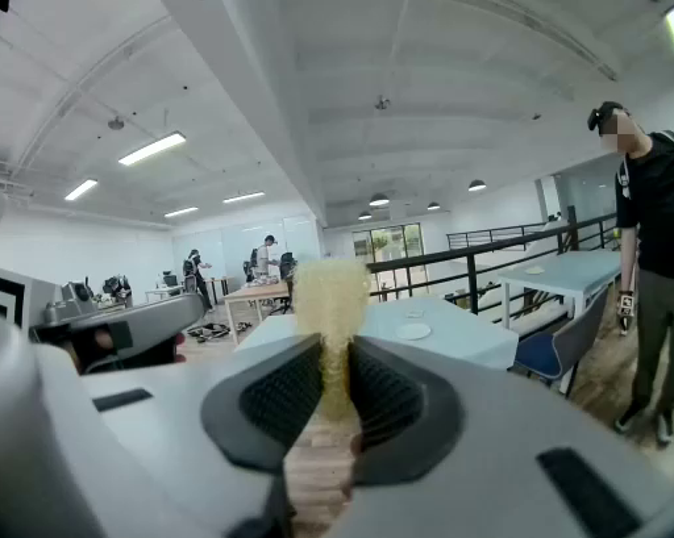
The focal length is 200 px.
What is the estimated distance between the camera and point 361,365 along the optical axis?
99 mm

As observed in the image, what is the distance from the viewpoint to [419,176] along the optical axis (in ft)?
19.29

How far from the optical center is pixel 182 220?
4.92m

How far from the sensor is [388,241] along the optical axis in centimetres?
648.5

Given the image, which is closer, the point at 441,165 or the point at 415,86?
the point at 415,86

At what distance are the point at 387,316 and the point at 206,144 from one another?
428.9cm

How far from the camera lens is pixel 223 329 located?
10.190ft

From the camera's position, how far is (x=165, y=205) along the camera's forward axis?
4642mm

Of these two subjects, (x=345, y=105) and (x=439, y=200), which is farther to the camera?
(x=439, y=200)

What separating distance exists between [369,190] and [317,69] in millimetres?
4419

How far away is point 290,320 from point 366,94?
349.4 cm

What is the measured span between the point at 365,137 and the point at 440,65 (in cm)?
215.9

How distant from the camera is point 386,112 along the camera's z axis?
2981 millimetres

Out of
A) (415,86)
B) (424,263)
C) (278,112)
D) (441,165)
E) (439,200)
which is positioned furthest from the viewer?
(439,200)

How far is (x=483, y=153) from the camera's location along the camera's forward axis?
15.039 feet

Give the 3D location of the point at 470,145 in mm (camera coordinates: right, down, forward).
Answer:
(3717, -3308, 4177)

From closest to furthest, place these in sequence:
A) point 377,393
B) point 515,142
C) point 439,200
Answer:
point 377,393 → point 515,142 → point 439,200

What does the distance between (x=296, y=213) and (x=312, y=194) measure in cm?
212.8

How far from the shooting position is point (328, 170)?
507.4 centimetres

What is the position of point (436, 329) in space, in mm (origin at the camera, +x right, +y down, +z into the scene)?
(454, 289, 858)

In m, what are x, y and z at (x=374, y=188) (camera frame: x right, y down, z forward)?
(1.232, -2.616, 6.078)

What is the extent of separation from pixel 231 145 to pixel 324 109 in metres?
2.01
